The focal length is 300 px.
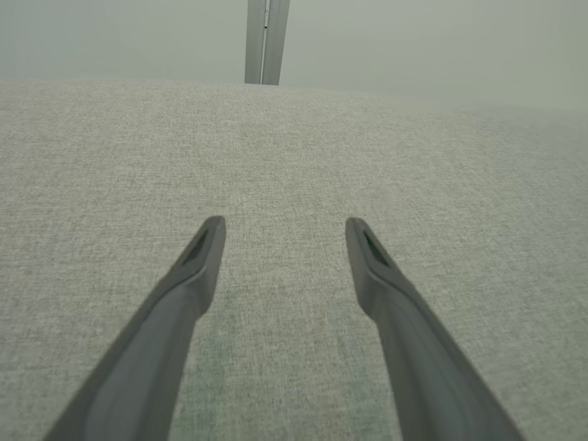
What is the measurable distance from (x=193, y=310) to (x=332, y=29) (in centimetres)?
63.6

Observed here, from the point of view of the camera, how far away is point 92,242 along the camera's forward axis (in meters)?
0.135

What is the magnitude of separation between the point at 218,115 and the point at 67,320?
18.1cm

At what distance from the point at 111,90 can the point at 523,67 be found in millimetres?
876

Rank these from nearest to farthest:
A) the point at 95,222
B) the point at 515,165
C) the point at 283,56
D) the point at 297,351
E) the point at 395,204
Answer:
the point at 297,351 → the point at 95,222 → the point at 395,204 → the point at 515,165 → the point at 283,56

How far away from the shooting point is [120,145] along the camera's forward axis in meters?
0.190

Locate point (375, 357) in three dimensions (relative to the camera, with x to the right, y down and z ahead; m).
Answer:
(0.033, 0.055, 0.123)

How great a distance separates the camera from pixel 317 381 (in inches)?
4.45

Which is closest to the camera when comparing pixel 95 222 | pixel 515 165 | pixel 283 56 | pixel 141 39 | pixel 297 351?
pixel 297 351

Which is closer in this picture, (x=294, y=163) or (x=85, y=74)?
(x=294, y=163)

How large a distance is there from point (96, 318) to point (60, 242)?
0.047 m

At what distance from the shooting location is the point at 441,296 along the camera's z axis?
147 millimetres

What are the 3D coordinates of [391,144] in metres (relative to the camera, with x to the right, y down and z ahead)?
(0.079, -0.062, 0.244)

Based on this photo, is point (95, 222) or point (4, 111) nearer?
point (95, 222)

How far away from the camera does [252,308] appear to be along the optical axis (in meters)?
0.127

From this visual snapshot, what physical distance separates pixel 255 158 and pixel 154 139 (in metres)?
0.072

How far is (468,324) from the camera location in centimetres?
14.0

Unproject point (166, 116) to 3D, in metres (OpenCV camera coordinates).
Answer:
(-0.100, -0.082, 0.226)

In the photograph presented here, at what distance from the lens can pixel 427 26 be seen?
1.946 ft

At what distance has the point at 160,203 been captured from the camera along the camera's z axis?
0.158 m

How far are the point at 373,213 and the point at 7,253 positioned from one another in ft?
0.614

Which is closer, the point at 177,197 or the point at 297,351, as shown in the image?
the point at 297,351

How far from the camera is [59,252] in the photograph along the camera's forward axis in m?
0.129
